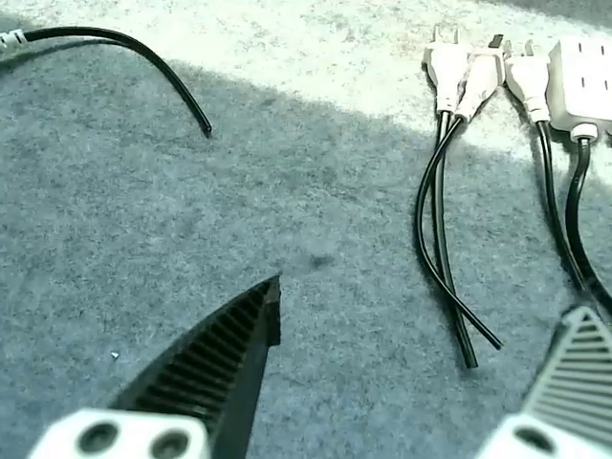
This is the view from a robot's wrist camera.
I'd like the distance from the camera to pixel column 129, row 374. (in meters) Roughly 0.185 meters.
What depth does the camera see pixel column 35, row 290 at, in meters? Roughly 0.195 meters from the viewpoint.
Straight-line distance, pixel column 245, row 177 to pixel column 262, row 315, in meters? I get 0.113 meters.
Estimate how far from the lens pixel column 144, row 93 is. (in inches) That's 9.0 inches.
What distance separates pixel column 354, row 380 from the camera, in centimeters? I'd say 18.7 centimeters.
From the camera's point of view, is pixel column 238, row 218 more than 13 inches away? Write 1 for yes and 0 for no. 0
